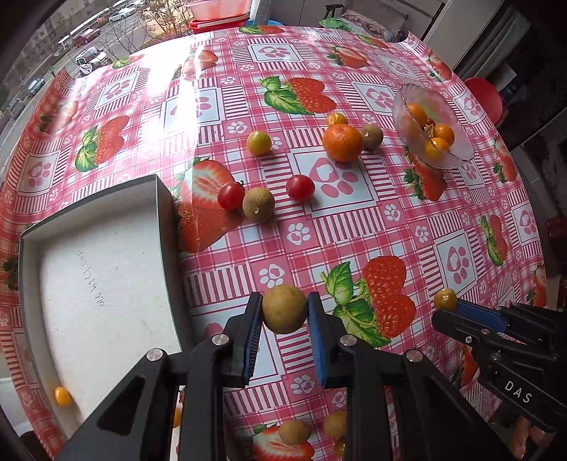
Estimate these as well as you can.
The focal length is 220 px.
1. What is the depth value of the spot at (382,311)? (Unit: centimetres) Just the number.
17
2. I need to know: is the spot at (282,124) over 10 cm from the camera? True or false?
true
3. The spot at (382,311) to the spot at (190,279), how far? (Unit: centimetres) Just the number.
16
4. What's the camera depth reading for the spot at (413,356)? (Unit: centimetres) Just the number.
6
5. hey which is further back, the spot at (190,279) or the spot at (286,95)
spot at (286,95)
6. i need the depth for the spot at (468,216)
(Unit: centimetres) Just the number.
21
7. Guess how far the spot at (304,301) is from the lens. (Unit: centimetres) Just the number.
11
